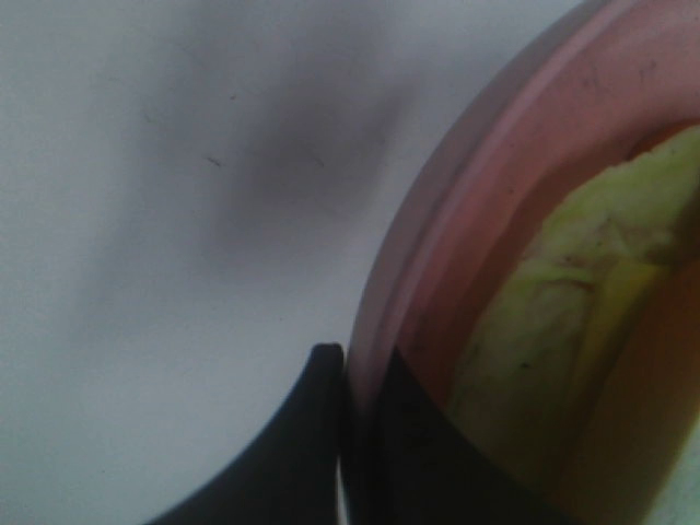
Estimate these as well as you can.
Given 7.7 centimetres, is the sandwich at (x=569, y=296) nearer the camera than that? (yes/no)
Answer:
No
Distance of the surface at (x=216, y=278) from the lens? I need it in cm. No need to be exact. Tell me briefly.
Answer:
Depth: 22 centimetres.
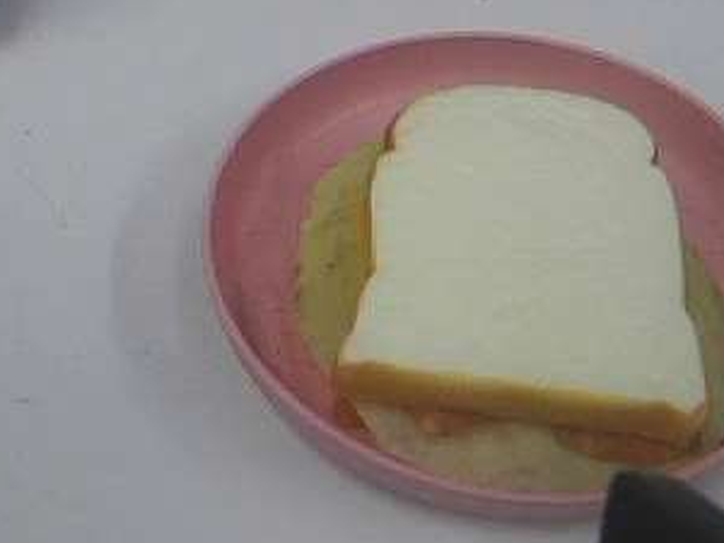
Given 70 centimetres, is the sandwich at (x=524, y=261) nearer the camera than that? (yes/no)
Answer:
Yes
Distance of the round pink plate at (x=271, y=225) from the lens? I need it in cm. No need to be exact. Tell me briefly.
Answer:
Depth: 45 centimetres.
